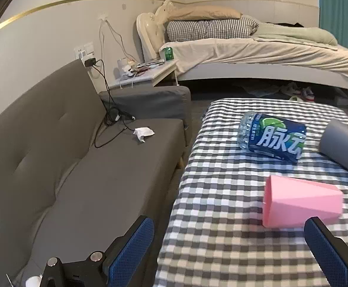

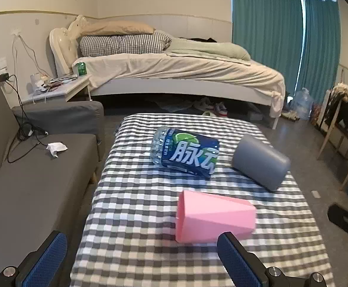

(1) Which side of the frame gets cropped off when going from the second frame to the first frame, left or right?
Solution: Right.
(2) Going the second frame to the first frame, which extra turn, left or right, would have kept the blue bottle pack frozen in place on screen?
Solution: Right.
